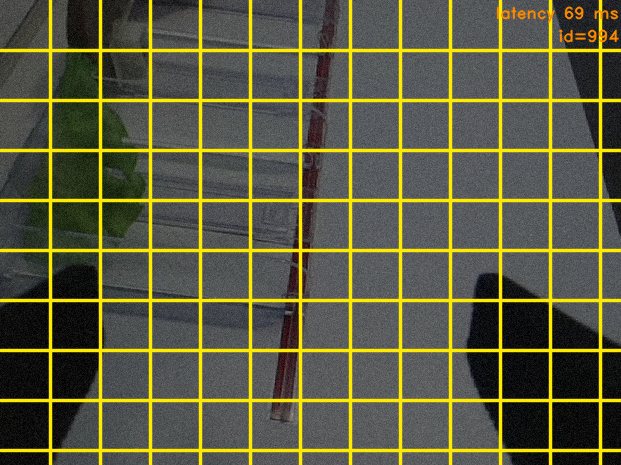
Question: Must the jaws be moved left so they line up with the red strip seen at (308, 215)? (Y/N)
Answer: N

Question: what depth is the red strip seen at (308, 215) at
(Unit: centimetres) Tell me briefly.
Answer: Somewhere near 33.7 cm.

